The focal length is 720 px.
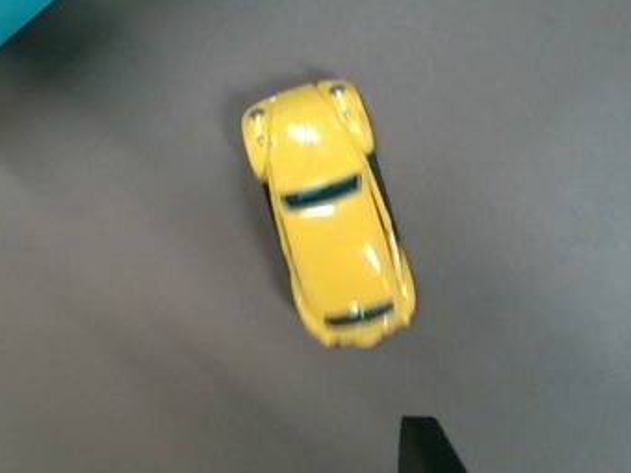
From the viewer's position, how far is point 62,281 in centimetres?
29.5

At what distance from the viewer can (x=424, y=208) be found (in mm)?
293

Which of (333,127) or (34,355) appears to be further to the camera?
(34,355)

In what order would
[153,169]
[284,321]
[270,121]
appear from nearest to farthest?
[270,121]
[153,169]
[284,321]

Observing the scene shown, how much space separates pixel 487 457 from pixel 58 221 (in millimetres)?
208

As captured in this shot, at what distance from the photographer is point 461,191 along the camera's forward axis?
0.956ft

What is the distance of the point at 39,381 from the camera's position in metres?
0.308

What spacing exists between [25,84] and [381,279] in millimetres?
158

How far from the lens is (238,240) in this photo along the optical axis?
0.293m

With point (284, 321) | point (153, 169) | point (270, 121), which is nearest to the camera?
point (270, 121)

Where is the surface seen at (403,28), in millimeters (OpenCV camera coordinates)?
(33, -79, 273)

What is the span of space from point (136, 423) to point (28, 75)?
6.16 inches

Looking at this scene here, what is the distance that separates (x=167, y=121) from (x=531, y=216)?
149 mm

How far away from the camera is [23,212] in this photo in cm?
28.7

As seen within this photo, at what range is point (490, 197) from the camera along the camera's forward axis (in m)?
0.293

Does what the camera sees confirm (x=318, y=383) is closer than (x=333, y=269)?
No

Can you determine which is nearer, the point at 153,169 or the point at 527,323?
the point at 153,169

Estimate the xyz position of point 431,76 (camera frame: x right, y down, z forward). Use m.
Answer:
(0.044, -0.061, 0.278)

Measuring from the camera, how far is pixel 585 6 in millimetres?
274

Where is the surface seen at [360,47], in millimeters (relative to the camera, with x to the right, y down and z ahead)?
(17, -72, 274)

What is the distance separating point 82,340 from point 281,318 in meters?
0.086

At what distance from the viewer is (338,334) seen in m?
0.277

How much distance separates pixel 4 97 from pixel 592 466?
0.954 feet
